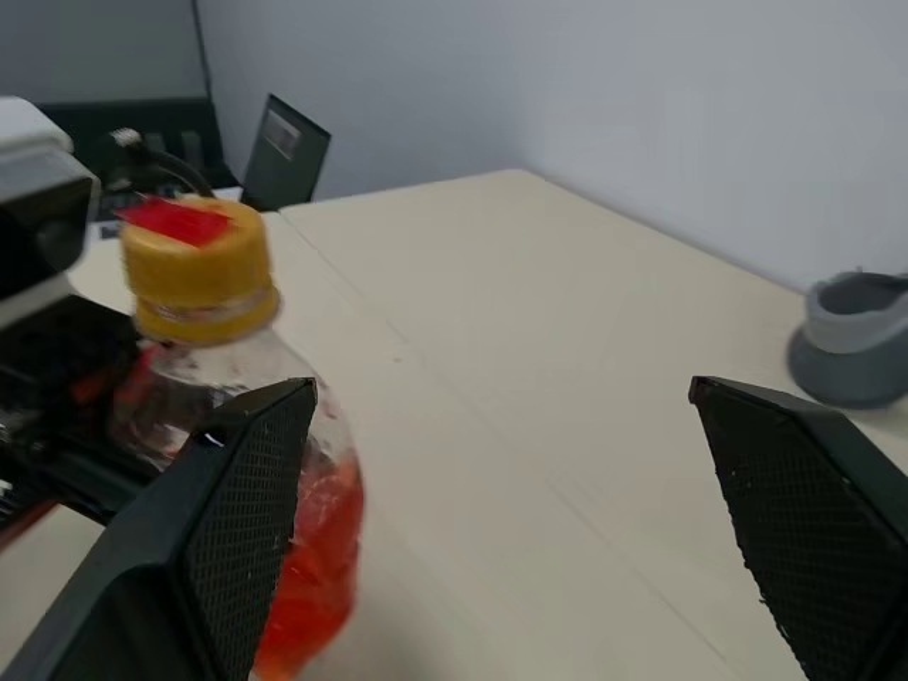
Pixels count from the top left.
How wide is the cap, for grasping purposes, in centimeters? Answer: 3.1
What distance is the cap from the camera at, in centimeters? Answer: 11.6
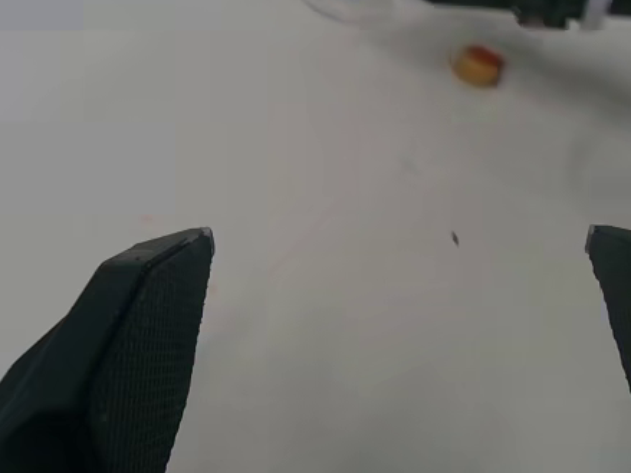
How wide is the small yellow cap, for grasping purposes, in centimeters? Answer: 3.0
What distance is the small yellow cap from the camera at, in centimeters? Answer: 33.8
